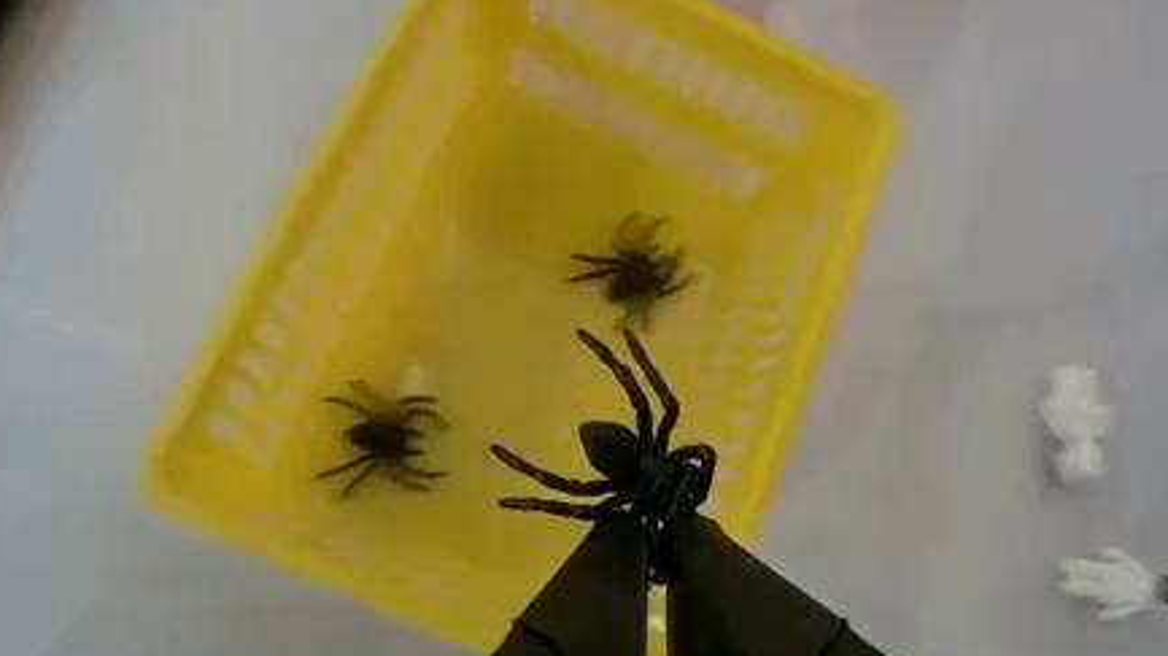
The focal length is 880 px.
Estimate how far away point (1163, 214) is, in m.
0.285
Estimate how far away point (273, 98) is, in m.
0.237
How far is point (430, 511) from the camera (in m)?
0.217
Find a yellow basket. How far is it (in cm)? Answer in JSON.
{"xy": [333, 381], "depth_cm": 21.9}
